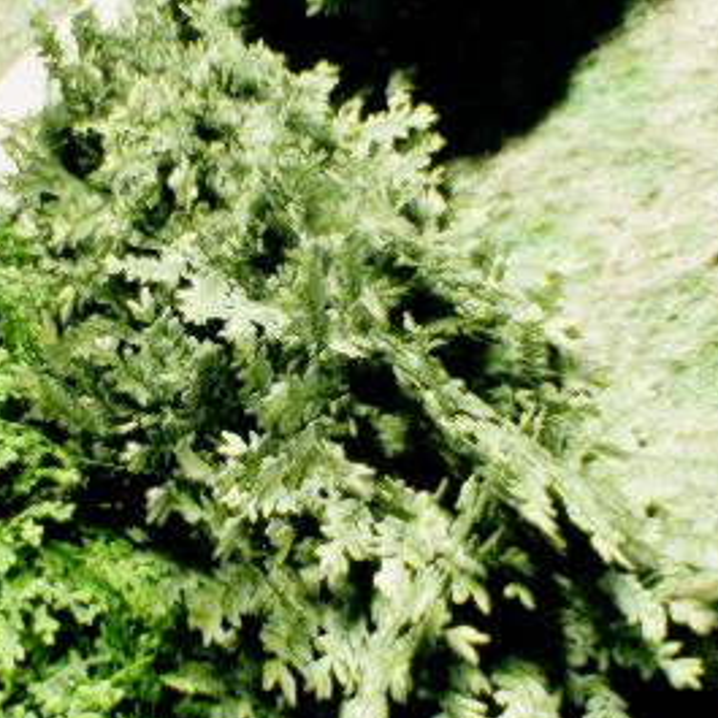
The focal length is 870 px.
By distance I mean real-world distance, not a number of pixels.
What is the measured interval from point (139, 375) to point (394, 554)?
46.3 inches

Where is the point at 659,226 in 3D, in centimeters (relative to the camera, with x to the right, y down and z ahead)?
(135, -62, 424)

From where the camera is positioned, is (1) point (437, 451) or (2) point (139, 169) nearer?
(1) point (437, 451)

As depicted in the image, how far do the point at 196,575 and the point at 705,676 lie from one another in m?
2.04

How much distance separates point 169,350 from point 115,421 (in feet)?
2.20

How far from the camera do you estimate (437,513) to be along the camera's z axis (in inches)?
129

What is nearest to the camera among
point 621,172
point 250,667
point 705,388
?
point 250,667

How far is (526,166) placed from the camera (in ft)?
15.0

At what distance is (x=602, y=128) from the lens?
4483 millimetres

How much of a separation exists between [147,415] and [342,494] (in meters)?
1.06

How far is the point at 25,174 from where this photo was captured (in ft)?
12.9

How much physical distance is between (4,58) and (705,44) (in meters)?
4.72

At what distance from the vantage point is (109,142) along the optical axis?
368 cm

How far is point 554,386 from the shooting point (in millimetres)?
3935

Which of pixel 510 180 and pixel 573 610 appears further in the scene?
pixel 510 180

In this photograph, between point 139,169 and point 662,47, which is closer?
point 139,169

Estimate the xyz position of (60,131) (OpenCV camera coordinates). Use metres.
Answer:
(-1.55, -1.17, 4.27)

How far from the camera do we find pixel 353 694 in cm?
315

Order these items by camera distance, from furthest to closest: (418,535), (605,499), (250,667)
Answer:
(250,667) > (605,499) > (418,535)

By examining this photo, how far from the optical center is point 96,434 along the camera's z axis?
3.85 m

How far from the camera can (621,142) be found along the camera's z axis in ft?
14.5

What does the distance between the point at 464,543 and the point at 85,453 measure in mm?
2010

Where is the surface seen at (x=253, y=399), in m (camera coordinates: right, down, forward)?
(-0.39, 0.14, 3.05)
